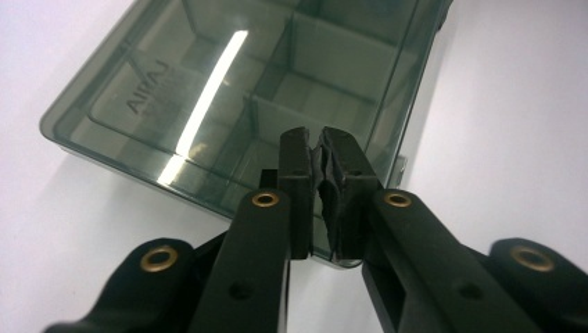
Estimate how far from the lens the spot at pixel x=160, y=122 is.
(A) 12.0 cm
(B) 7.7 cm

A

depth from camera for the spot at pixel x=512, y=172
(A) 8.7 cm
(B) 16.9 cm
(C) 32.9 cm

B

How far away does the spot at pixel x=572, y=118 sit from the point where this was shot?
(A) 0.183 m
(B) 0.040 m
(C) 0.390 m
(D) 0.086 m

A

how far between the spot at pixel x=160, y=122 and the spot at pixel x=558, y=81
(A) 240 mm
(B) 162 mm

A

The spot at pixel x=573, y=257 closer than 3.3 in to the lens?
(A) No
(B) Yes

A

